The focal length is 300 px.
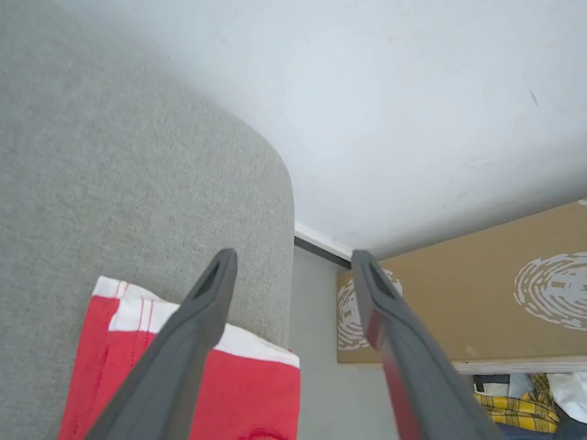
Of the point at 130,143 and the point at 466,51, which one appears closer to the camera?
the point at 130,143

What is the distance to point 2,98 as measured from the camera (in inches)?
7.34

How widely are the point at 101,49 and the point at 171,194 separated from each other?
0.454ft

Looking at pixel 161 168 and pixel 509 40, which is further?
pixel 509 40

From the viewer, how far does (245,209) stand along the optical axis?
283mm

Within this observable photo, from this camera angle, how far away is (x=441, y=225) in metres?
0.568

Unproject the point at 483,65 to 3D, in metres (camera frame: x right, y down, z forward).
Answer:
(0.211, -0.172, 0.342)

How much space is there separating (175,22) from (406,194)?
40.1 cm

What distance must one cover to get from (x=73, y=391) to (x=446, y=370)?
17.8cm

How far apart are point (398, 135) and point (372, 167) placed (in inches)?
2.51

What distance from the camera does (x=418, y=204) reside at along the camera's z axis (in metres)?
0.528

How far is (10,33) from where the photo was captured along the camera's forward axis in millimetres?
208

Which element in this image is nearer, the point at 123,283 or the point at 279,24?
the point at 123,283

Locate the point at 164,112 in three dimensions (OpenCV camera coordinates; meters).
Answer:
(-0.112, -0.093, 0.269)

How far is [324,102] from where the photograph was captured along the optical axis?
40.4 cm

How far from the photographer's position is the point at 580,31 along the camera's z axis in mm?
301

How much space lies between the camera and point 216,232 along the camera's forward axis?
0.249m

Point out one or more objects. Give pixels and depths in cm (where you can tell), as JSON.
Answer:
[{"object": "brown cardboard box", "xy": [517, 293]}, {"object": "garment", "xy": [260, 391], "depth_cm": 21.4}]
